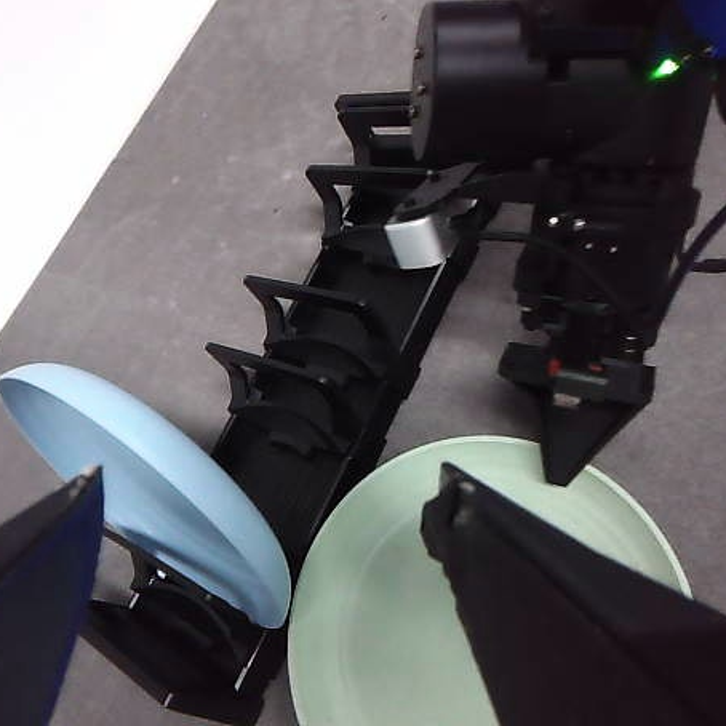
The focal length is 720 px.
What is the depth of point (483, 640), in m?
0.110
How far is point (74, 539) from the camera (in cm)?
11.1
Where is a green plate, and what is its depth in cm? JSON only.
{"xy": [378, 646], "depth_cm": 40.6}
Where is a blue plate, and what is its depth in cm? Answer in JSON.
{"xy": [160, 462], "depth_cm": 31.5}
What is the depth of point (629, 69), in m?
0.255
